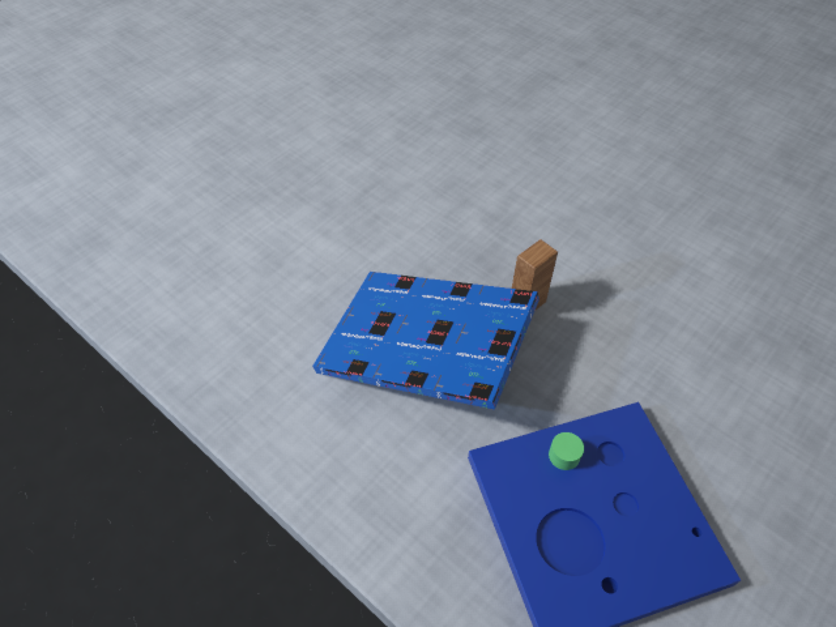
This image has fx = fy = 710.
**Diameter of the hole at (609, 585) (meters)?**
0.011

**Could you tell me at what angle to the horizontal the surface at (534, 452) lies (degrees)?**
0

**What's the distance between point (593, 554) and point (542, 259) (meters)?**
0.238

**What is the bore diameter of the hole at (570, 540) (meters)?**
0.050

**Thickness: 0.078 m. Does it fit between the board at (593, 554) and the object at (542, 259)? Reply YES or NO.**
YES.

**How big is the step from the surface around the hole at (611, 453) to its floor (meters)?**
0.004

